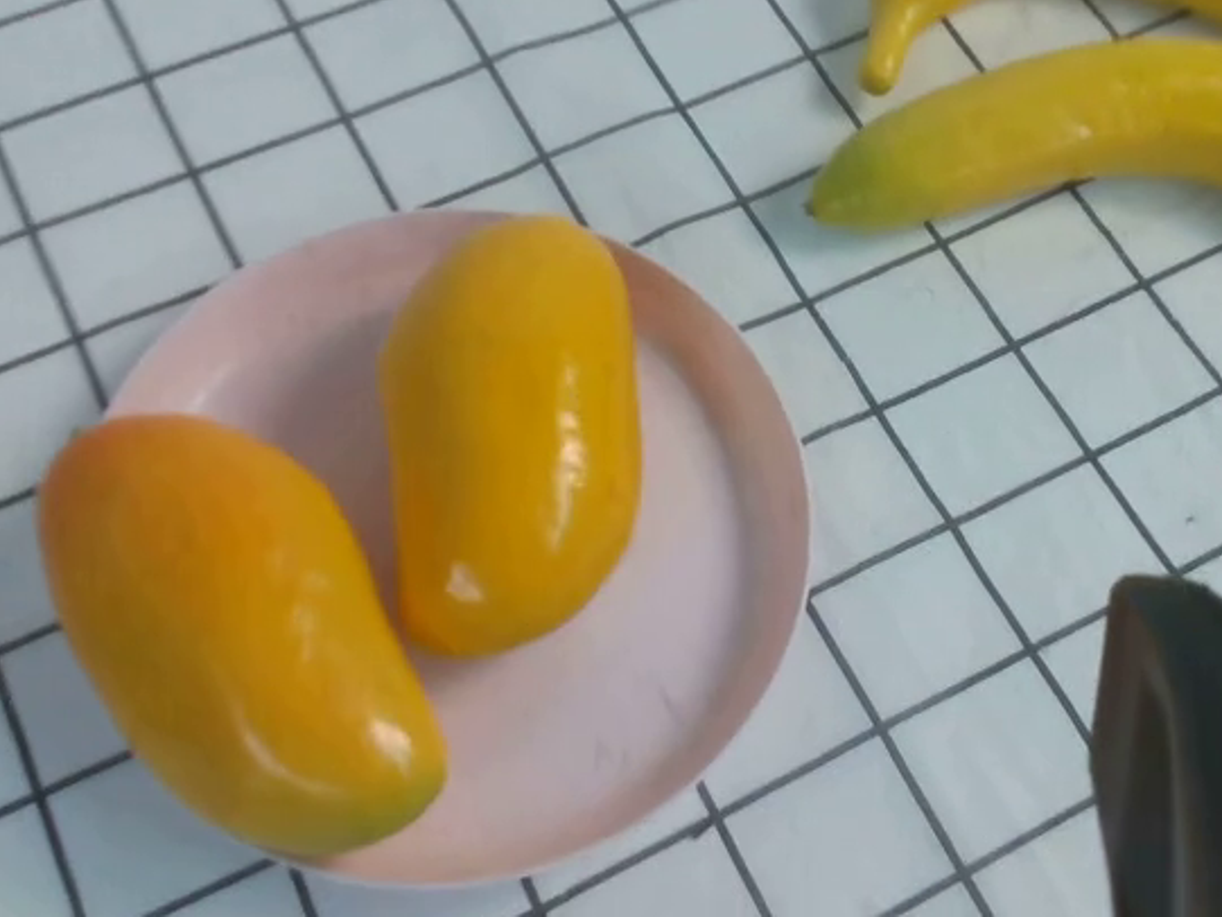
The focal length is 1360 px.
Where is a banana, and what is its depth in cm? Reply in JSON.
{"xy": [1214, 114], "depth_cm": 39.8}
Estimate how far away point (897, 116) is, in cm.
40.2
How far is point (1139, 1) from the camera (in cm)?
45.5
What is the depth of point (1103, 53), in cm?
40.6
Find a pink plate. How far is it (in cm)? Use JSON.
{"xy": [574, 730], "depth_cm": 34.9}
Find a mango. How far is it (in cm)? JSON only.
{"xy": [224, 622], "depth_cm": 29.5}
